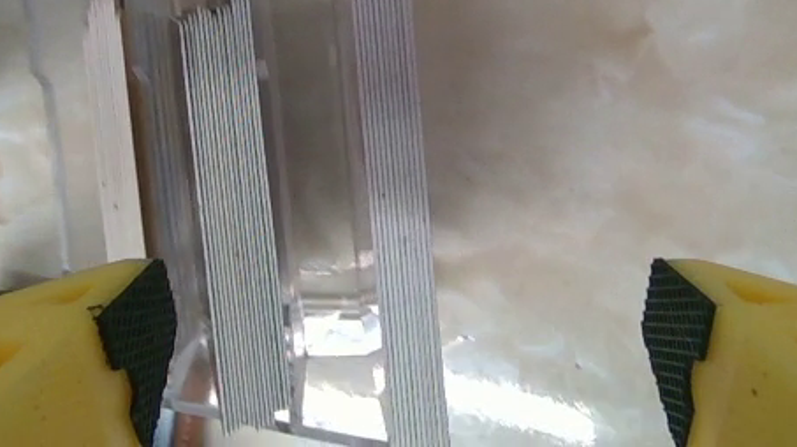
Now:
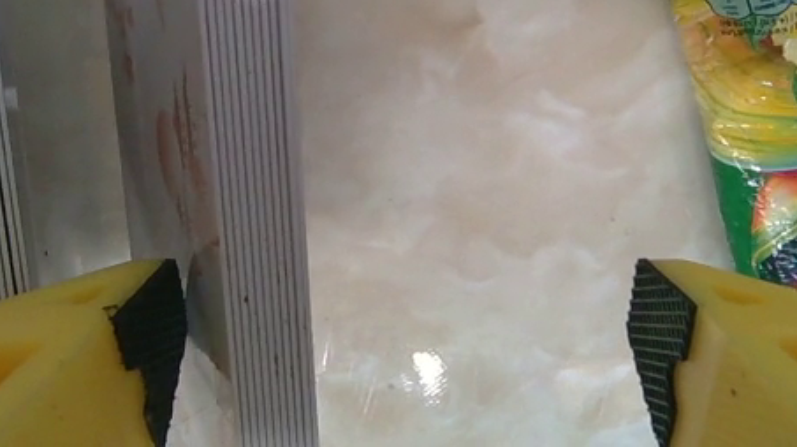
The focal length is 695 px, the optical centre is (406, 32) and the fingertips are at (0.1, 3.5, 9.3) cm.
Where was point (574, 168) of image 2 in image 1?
[757, 175]
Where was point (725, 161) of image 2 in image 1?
out of view
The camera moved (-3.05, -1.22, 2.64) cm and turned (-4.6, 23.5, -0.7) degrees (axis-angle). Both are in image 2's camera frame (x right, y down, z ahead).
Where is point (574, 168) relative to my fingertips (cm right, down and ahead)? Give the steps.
Match in image 1: (757, 175)
Lens distortion: small
Corrected for the turn = (757, 175) rotated by (4.6, -23.5, 0.7) degrees = (443, 107)
Disparity in x = 443 − 574 = -131 px
Pixels from centre = 443 − 406 = 37 px
Depth = (focal length × move right − pixels from centre × move ahead) / disparity = (695 × (-3.05) − 37 × 2.64) / (-131) = (-2119.75 − 97.68) / (-131) = -2217.43 / (-131) = 16.9 cm
Right of the camera = (x − centre x) × depth / focal length = (574 − 406) × 16.9 / 695 = 4.1 cm
Down from the camera = (y − centre y) × depth / focal length = (168 − 32) × 16.9 / 695 = 3.3 cm
From the fingertips = (right, down, depth) − fingertips = (4.1, 3.3, 16.9) − (0.1, 3.5, 9.3) = (4.0, -0.2, 7.6) cm
Would closing now pinch that exact spot? no
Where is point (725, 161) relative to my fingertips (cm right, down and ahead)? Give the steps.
Match in image 1: out of view, so can't triangulate
Depth by eye ≈ 16.7 cm
Right of the camera = (x − centre x) × depth / focal length = (725 − 406) × 16.7 / 695 = 7.7 cm
Down from the camera = (y − centre y) × depth / focal length = (161 − 32) × 16.7 / 695 = 3.1 cm
From the fingertips = (right, down, depth) − fingertips = (7.7, 3.1, 16.7) − (0.1, 3.5, 9.3) = (7.6, -0.4, 7.4) cm
Would closing now pinch that exact spot? no
